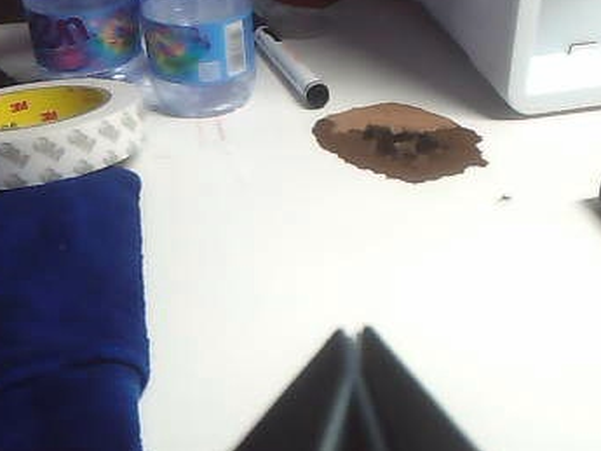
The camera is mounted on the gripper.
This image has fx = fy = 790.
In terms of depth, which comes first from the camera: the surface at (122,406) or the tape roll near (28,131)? the surface at (122,406)
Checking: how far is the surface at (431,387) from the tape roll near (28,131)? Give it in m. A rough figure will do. 0.23m
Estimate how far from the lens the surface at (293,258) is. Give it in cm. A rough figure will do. 38cm
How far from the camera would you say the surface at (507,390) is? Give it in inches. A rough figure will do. 12in
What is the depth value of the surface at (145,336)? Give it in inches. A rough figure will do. 13in
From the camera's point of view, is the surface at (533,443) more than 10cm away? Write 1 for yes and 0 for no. 1
